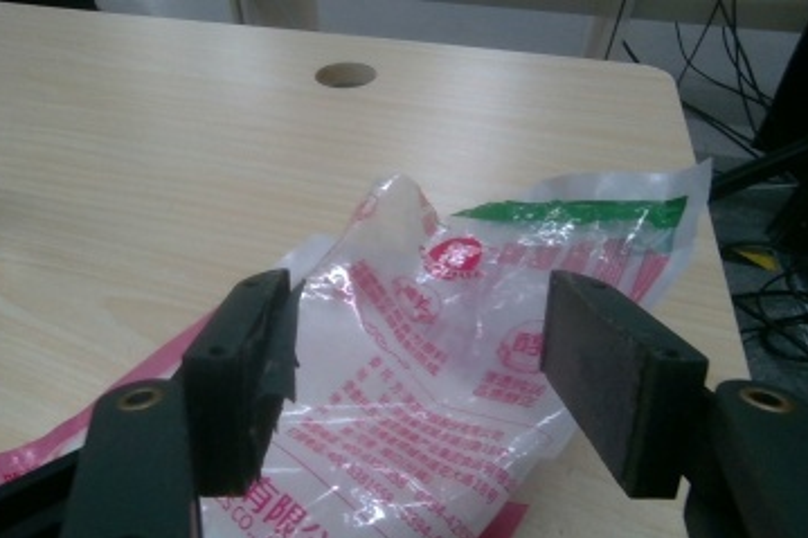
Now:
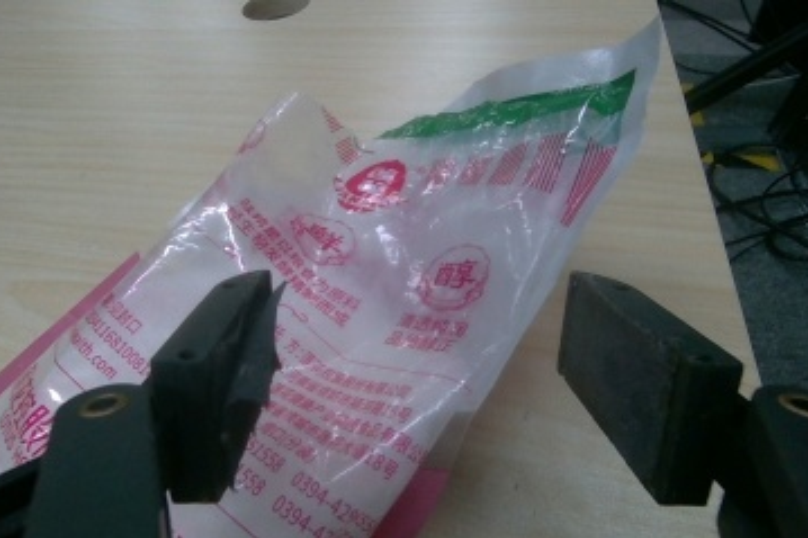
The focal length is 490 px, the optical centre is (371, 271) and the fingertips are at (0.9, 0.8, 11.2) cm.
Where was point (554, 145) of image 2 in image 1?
[616, 246]
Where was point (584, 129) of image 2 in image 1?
[641, 237]
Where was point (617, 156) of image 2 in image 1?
[670, 264]
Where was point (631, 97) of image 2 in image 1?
[683, 218]
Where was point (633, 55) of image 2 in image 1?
[686, 184]
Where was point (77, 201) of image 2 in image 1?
[166, 231]
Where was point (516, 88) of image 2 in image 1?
[582, 193]
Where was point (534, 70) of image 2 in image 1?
[599, 181]
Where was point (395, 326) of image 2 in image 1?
[480, 380]
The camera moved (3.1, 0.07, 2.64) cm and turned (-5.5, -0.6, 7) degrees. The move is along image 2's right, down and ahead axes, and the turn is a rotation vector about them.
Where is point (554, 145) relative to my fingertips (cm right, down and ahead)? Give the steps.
Same point in image 1: (616, 246)
Lens distortion: small
Without the rotation = (616, 246) rotated by (5.5, 0.6, -7) degrees = (618, 168)
Disparity in x = 618 − 554 = 64 px
Pixels from centre = 618 − 371 = 247 px
Depth = (focal length × move right − pixels from centre × move ahead) ÷ disparity = (490 × 3.1 − 247 × 2.64) ÷ 64 = (1519 − 652.08) ÷ 64 = 866.92 ÷ 64 = 13.5 cm
Right of the camera = (x − centre x) × depth ÷ focal length = (554 − 371) × 13.5 ÷ 490 = 5.0 cm
Down from the camera = (y − centre y) × depth ÷ focal length = (145 − 271) × 13.5 ÷ 490 = -3.5 cm
Offset = (right, down, depth) − fingertips = (5.0, -3.5, 13.5) − (0.9, 0.8, 11.2) = (4.1, -4.3, 2.3) cm
Between the fingers? no
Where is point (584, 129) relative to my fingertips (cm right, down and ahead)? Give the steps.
Same point in image 1: (641, 237)
Lens distortion: small
Without the rotation = (641, 237) rotated by (5.5, 0.6, -7) degrees = (643, 155)
Disparity in x = 643 − 584 = 59 px
Pixels from centre = 643 − 371 = 272 px
Depth = (focal length × move right − pixels from centre × move ahead) ÷ disparity = (490 × 3.1 − 272 × 2.64) ÷ 59 = (1519 − 718.08) ÷ 59 = 800.92 ÷ 59 = 13.6 cm
Right of the camera = (x − centre x) × depth ÷ focal length = (584 − 371) × 13.6 ÷ 490 = 5.9 cm
Down from the camera = (y − centre y) × depth ÷ focal length = (129 − 271) × 13.6 ÷ 490 = -3.9 cm
Offset = (right, down, depth) − fingertips = (5.9, -3.9, 13.6) − (0.9, 0.8, 11.2) = (5.0, -4.7, 2.4) cm
Between the fingers? no
